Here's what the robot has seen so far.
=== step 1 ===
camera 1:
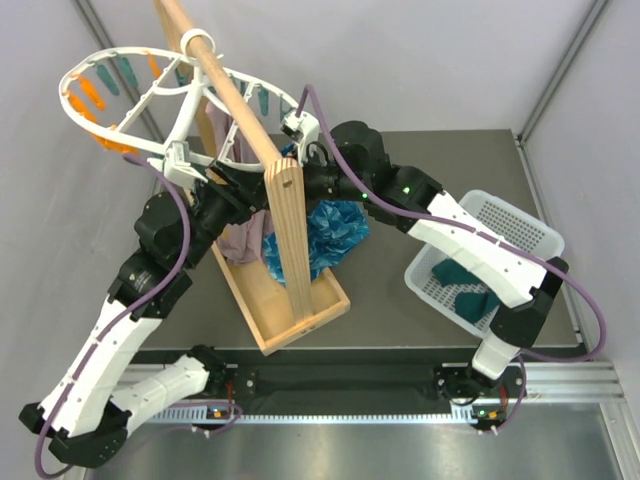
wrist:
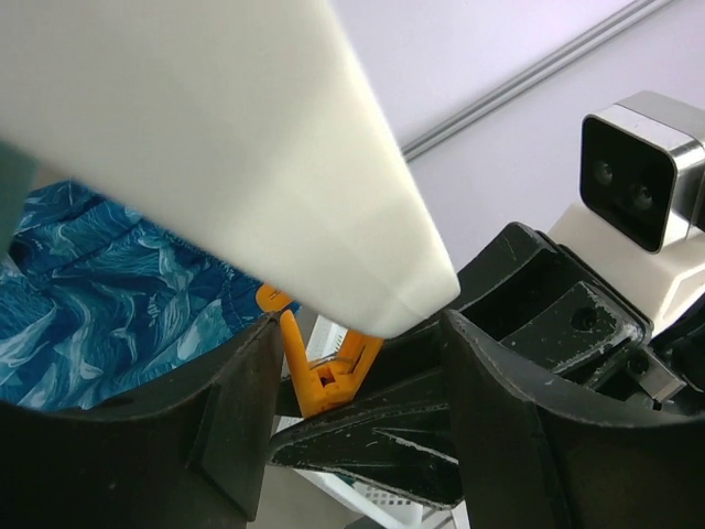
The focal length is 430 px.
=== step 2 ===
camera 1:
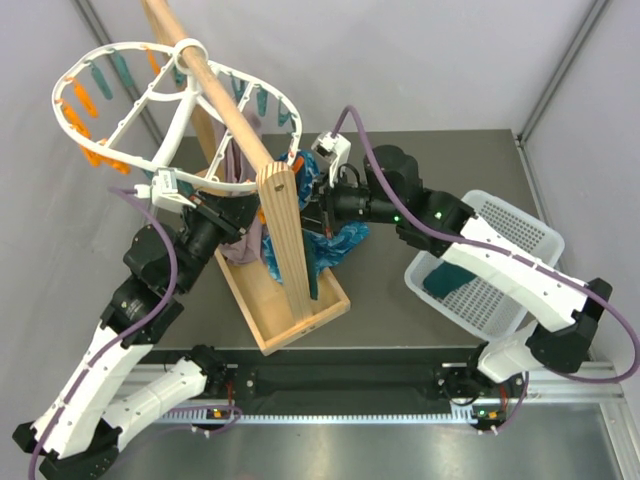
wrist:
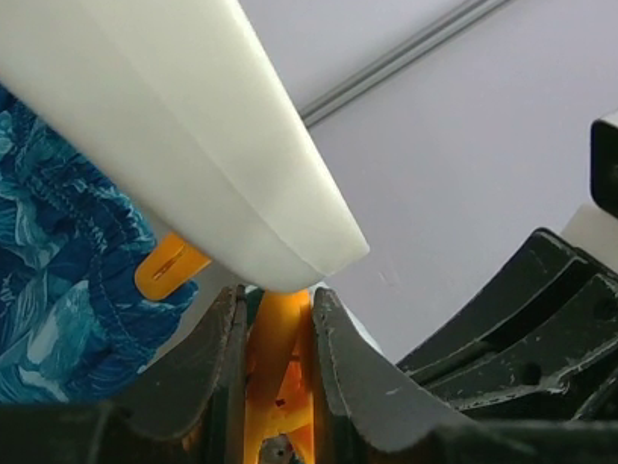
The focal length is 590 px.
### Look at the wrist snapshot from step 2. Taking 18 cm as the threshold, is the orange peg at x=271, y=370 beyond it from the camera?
no

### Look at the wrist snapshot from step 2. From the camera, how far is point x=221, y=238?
The distance between the lens and point x=221, y=238 is 10.3 cm.

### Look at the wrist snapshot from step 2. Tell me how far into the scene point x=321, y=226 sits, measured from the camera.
The range from the camera to point x=321, y=226 is 11.4 cm.

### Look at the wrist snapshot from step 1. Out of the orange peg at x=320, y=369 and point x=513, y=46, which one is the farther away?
Of the orange peg at x=320, y=369 and point x=513, y=46, the one with the larger depth is point x=513, y=46.

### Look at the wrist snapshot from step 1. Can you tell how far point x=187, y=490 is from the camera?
Seen from the camera, point x=187, y=490 lies at a depth of 7.0 cm.

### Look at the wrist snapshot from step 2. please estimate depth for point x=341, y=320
The scene depth at point x=341, y=320 is 12.1 cm.

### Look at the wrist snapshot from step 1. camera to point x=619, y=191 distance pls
In camera coordinates, point x=619, y=191 has a depth of 14.5 cm.

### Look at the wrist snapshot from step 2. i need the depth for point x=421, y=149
The image puts point x=421, y=149 at a depth of 97.7 cm.

